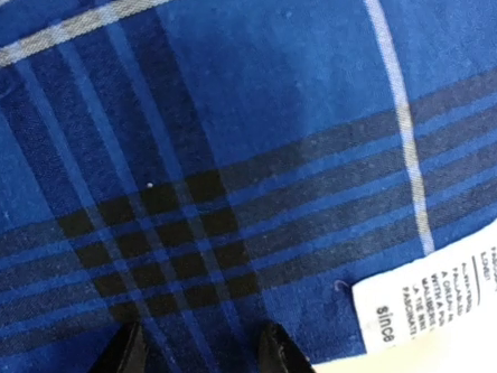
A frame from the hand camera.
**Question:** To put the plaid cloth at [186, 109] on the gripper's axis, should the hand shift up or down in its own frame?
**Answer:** up

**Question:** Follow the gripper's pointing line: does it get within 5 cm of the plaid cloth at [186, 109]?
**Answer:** no

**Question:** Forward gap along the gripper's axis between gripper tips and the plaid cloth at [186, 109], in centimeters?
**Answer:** 1.2

